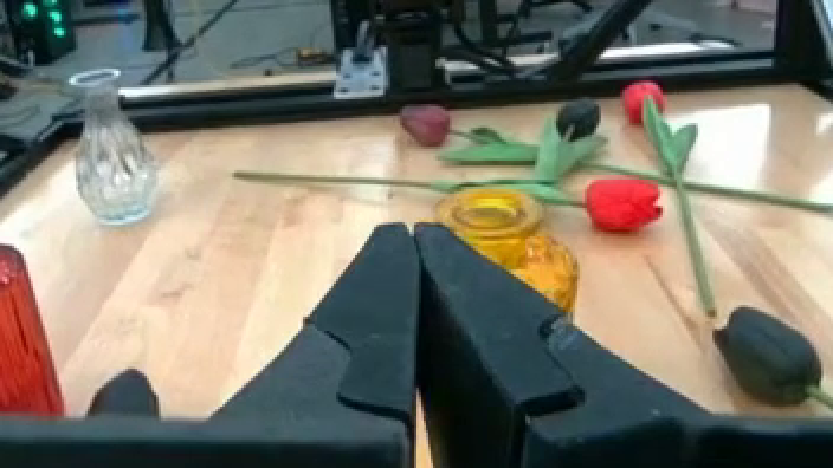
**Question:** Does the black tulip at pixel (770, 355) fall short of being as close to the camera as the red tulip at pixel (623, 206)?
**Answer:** No.

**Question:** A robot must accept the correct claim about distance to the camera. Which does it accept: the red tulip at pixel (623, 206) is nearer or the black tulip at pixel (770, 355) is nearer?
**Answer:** The black tulip is nearer.

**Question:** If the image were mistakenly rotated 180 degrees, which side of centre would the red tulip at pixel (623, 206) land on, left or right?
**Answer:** Left.

